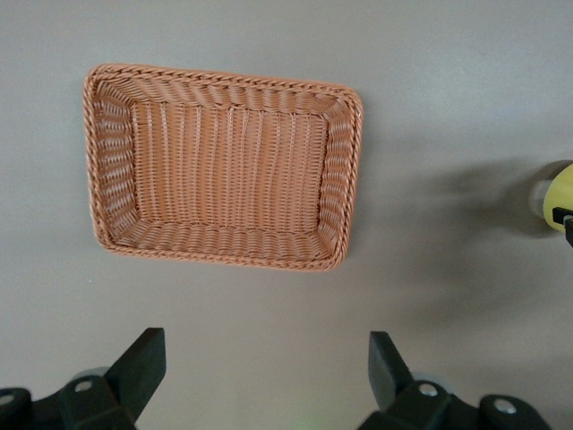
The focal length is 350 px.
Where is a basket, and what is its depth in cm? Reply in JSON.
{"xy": [224, 166], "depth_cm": 50.1}
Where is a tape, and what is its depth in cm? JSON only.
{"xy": [560, 193], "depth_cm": 46.9}
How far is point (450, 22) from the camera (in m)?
0.459
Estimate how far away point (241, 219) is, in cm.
52.3
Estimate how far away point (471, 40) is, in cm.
46.6
